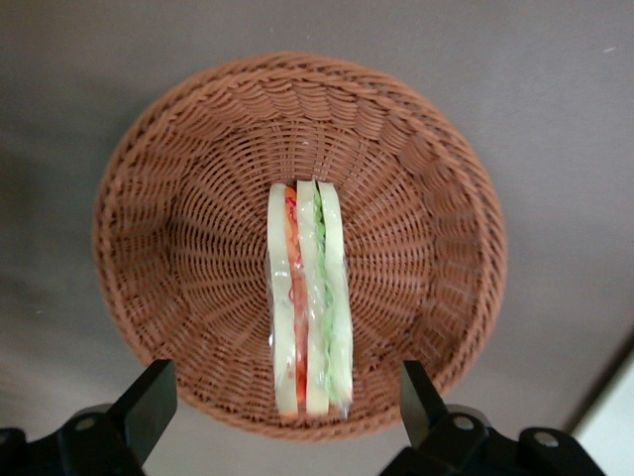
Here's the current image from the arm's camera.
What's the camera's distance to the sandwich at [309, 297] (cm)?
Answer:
Approximately 23.5 centimetres.
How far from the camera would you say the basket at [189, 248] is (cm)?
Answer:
Approximately 31.6 centimetres.
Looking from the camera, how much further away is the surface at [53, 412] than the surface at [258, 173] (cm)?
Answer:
Approximately 11.6 centimetres.
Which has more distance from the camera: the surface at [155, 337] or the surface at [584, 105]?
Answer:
The surface at [155, 337].
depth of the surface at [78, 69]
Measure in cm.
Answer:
Approximately 29.0 centimetres.
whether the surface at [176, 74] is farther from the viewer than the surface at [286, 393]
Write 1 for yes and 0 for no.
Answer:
1
